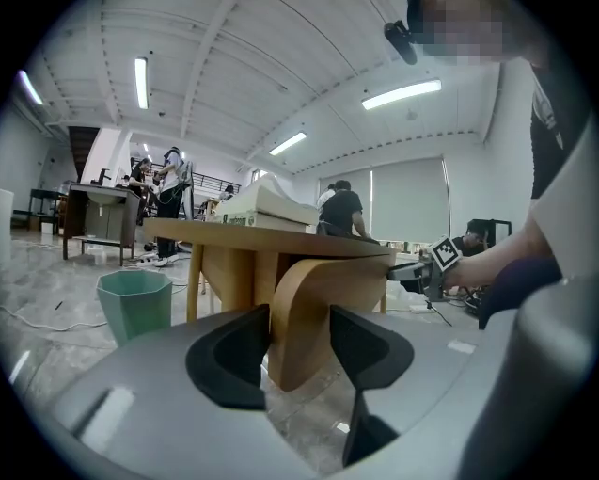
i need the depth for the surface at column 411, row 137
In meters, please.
2.283

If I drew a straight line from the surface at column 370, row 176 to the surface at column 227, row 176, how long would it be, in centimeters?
832.8

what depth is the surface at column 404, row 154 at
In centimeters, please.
259.5

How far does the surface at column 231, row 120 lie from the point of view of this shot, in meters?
2.434

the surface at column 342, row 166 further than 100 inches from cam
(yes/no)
yes

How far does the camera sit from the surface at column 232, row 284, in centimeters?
14.2

